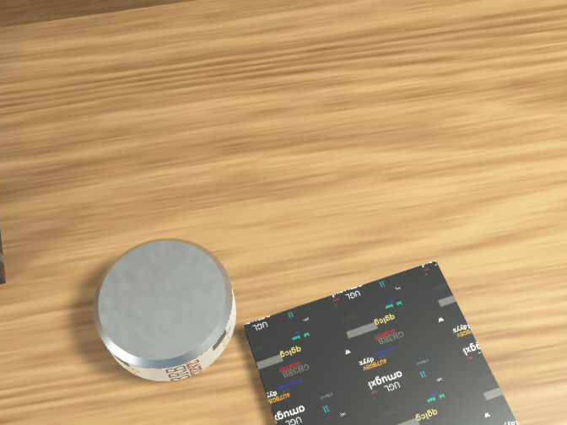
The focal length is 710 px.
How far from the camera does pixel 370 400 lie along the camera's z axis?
0.42 m

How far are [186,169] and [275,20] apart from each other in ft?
0.51

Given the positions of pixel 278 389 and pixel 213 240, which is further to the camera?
pixel 213 240

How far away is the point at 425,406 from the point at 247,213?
17.5cm

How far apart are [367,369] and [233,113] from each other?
22.0 centimetres

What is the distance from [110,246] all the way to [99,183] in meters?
0.05

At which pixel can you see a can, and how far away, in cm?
(165, 309), 42.5 cm

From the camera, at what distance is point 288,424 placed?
0.41 m

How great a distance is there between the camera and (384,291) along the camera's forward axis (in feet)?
1.49

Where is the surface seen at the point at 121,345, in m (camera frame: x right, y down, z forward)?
(-0.095, 0.078, 0.414)

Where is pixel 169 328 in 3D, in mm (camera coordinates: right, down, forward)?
(-67, 68, 419)

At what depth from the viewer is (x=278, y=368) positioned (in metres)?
0.43

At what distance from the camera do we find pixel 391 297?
0.45m

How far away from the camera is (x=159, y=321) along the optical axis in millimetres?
421

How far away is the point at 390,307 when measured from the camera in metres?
0.45

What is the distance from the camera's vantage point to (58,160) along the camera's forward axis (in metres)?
0.52
